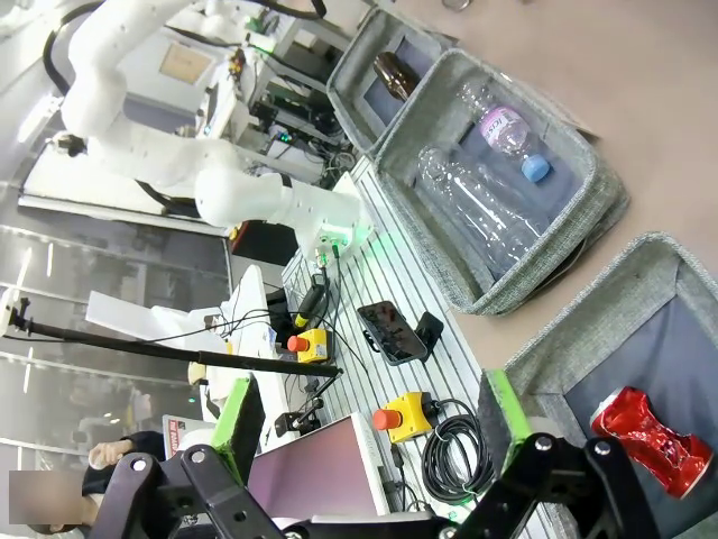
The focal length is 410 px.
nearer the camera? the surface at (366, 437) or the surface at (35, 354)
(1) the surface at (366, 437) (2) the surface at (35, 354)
1

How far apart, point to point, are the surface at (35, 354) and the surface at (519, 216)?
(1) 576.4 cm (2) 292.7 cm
2

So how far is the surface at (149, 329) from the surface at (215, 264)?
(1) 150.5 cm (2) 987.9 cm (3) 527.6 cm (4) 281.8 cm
4

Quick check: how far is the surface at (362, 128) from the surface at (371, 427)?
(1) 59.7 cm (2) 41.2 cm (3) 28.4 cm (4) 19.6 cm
1

